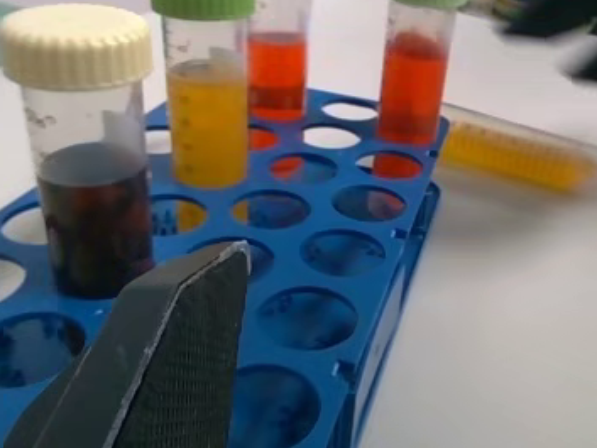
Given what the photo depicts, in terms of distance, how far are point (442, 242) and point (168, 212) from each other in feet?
0.417

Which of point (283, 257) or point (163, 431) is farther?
point (283, 257)

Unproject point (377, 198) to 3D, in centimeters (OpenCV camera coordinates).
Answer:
(3.2, -1.0, 26.4)

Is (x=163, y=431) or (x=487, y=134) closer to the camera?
(x=163, y=431)

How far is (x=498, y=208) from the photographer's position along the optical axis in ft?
1.099

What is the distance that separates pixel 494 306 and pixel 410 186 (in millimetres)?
61

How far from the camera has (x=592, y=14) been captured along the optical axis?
301 mm

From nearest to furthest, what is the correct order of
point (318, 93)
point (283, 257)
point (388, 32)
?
point (283, 257) < point (388, 32) < point (318, 93)

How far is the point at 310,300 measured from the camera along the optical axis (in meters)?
0.212

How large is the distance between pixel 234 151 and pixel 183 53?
0.139 feet

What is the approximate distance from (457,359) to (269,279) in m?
0.080

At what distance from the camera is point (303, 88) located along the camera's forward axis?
1.055ft

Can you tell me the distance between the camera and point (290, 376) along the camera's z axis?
0.178 metres

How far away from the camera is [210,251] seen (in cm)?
10.1

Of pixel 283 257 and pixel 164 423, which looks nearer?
pixel 164 423

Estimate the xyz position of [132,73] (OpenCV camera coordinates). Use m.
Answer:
(-0.042, -0.039, 0.177)

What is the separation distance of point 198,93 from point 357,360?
118 mm

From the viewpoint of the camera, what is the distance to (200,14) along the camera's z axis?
0.744ft

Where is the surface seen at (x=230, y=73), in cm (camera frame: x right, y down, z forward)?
(-2.4, -5.5, 24.4)

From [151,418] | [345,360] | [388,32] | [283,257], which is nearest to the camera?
[151,418]

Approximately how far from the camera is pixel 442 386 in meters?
0.230

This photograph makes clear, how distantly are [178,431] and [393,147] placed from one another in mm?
235

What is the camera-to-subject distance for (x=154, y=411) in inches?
2.74
